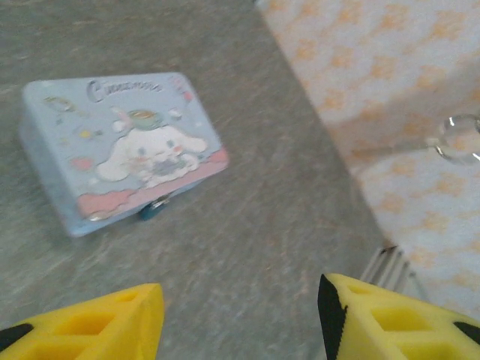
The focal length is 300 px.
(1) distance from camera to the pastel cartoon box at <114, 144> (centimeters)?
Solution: 26.5 centimeters.
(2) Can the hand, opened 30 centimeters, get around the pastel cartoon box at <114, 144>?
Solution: Yes.
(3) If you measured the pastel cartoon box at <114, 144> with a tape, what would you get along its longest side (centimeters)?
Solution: 18.3 centimeters.
